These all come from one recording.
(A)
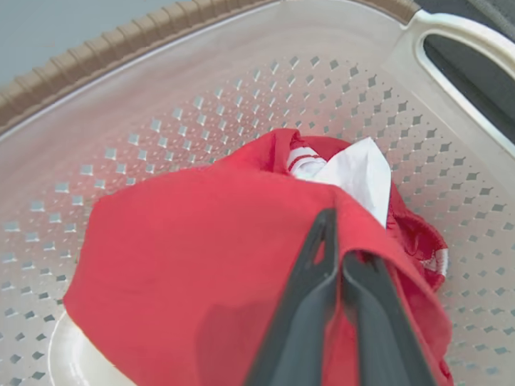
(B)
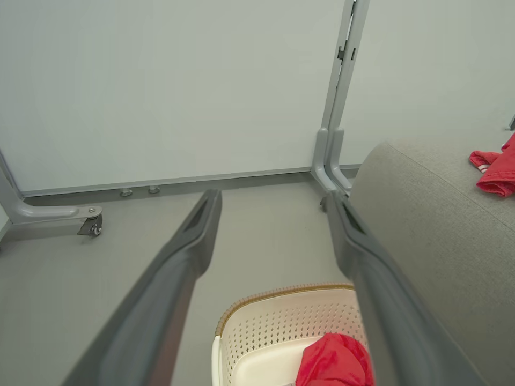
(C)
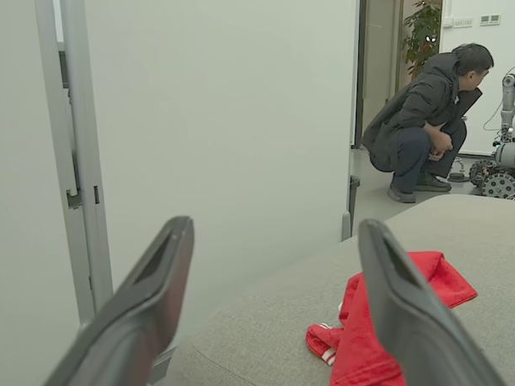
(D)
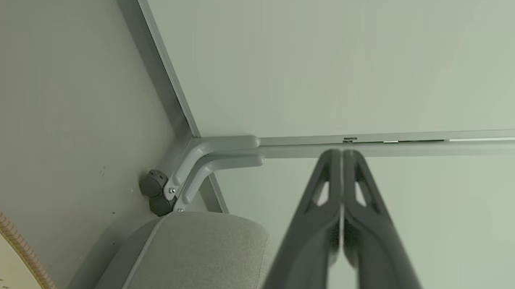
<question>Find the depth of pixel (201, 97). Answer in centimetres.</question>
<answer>approximately 93 centimeters</answer>
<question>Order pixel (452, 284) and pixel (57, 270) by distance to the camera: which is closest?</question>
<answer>pixel (57, 270)</answer>
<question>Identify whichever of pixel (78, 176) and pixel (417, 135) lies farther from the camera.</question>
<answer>pixel (417, 135)</answer>
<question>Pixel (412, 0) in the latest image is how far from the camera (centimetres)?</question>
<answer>approximately 66 centimeters</answer>
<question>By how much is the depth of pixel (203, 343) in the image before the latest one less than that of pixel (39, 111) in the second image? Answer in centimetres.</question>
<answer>9 centimeters</answer>
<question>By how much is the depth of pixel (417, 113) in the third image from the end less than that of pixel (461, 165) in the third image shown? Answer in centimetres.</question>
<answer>233 centimeters</answer>
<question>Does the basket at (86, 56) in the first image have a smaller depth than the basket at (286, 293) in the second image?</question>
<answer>yes</answer>
